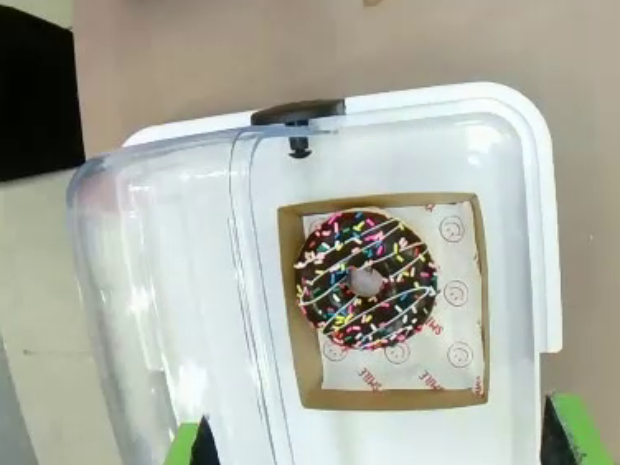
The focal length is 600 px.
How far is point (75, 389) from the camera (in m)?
1.580
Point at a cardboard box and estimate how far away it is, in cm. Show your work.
Position in the image: (291, 215)
Edges: (379, 196), (390, 410)
Size in pixels = √((390 - 379)² + (410 - 196)²) = 214 px
True size ≈ 14.7 cm
Depth = focal length × true size / size in pixels = 600 × 14.7 / 214 = 41.2 cm
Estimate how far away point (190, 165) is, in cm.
41.4
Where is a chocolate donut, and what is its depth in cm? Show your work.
Position in the image: (365, 267)
Edges: (295, 279), (436, 279)
Size in pixels = 436 - 295 = 141 px
True size ≈ 9.0 cm
Depth = focal length × true size / size in pixels = 600 × 9.0 / 141 = 38.3 cm
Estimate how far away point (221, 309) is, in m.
0.435
